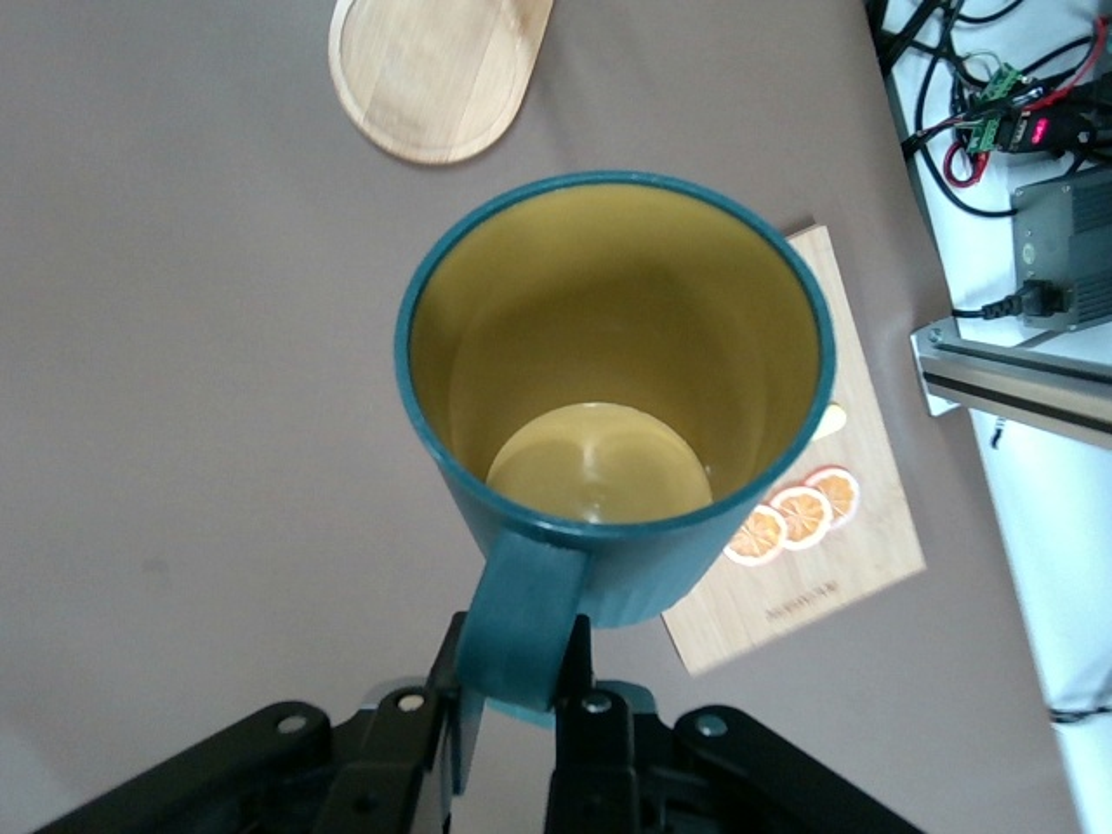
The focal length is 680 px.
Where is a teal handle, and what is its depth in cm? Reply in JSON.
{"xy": [518, 621], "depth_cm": 12.2}
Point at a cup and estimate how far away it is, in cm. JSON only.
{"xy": [615, 339], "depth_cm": 19.5}
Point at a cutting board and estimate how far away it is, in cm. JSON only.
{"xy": [430, 73], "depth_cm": 46.7}
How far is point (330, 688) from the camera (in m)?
0.587
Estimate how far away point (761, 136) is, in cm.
51.8
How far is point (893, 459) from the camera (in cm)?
59.5
